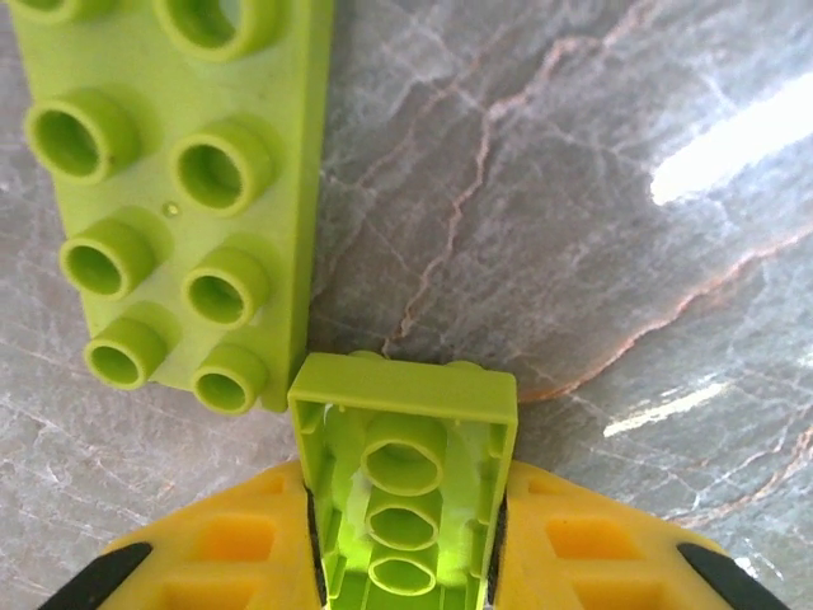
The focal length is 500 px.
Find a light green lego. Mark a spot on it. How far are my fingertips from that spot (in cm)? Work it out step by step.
Where the fingertips would meet: at (413, 487), depth ≈ 9.3 cm
Light green lego: at (404, 441), depth ≈ 7.1 cm
Forward = object depth − fingertip depth = 7.1 − 9.3 = -2.2 cm
Right of the fingertips ≈ -0.1 cm
Down from the fingertips ≈ -1.5 cm
Total distance = √(forward² + right² + down²) = √((-2.2)² + (-0.1)² + (-1.5)²) = 2.7 cm
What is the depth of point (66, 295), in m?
0.084
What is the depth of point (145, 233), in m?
0.063
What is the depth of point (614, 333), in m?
0.072
